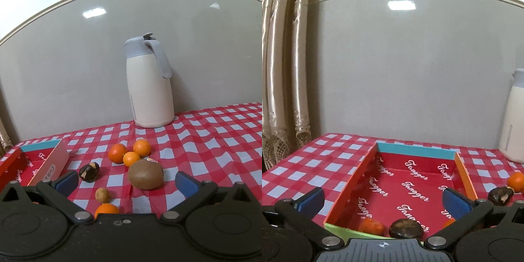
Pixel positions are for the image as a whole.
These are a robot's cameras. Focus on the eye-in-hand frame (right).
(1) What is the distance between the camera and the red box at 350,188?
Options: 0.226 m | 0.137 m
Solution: 0.226 m
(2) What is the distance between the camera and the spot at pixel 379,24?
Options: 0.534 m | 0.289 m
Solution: 0.534 m
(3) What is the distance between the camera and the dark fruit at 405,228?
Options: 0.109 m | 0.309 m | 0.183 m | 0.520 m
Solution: 0.183 m
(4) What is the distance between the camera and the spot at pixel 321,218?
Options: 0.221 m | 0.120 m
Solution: 0.221 m
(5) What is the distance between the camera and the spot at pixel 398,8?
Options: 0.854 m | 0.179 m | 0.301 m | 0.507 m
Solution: 0.507 m
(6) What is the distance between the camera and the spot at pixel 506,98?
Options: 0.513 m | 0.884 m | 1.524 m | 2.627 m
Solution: 0.513 m
